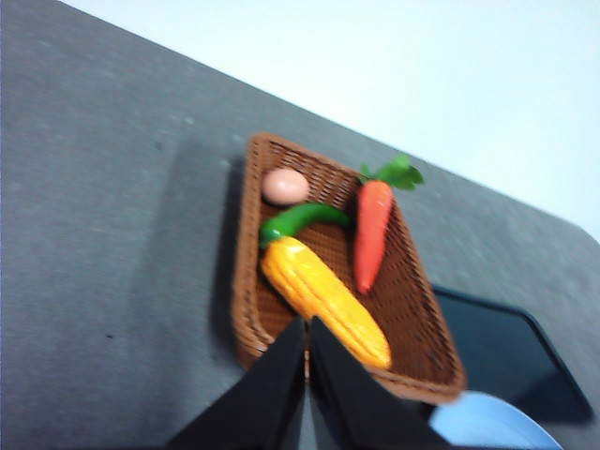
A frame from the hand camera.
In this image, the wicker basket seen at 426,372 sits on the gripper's right.
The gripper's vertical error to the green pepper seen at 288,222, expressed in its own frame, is 2.9 inches down.
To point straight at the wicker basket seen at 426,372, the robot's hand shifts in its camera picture down.
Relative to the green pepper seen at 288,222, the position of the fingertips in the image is lower.
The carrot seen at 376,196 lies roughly 14.8 inches from the fingertips.
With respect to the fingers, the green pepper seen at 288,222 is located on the left.
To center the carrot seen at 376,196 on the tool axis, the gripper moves 3.1 inches right and 2.7 inches down.
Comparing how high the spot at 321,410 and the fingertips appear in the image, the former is lower.
